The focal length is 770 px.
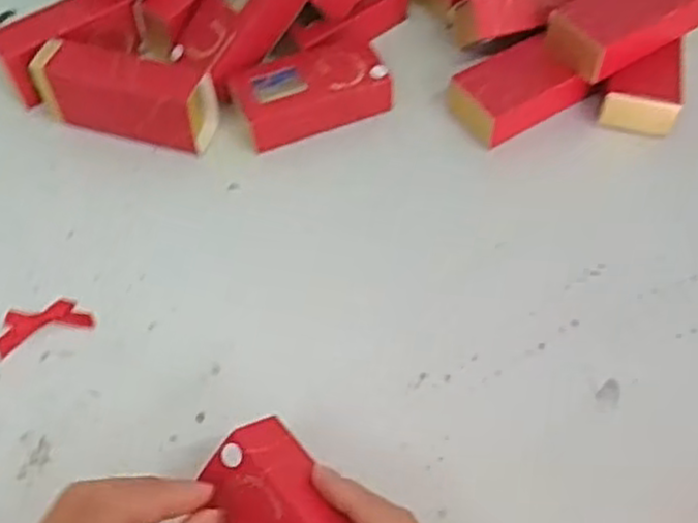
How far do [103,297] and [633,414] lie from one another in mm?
320

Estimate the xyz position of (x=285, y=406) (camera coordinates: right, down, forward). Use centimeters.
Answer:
(-3.5, 8.1, 42.9)

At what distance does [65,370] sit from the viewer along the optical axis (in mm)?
449

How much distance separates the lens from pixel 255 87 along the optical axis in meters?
0.534

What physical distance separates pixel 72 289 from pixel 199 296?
7.8 centimetres

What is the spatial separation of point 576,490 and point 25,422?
30.4 centimetres

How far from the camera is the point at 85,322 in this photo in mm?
466

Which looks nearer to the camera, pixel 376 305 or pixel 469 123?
pixel 376 305

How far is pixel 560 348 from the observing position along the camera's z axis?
0.446m

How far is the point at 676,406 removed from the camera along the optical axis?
427 mm

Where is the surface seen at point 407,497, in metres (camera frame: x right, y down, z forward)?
(0.031, 0.124, 0.402)

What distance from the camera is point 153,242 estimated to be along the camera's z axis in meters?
0.496

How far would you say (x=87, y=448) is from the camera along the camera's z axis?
1.383 feet

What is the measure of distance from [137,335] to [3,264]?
105 millimetres

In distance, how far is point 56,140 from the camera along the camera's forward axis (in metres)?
0.546

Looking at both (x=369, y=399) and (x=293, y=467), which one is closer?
(x=293, y=467)

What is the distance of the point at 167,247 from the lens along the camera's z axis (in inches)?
19.43

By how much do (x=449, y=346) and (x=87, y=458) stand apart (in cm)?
20.9

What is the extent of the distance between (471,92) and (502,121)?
0.098 feet

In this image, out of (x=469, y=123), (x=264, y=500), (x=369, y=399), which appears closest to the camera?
(x=264, y=500)

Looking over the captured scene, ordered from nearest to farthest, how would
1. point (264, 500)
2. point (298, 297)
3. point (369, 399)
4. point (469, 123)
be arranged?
point (264, 500) → point (369, 399) → point (298, 297) → point (469, 123)

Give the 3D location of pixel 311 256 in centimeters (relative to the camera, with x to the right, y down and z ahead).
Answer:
(-2.4, -0.3, 49.1)

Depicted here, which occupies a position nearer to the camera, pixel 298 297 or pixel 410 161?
pixel 298 297
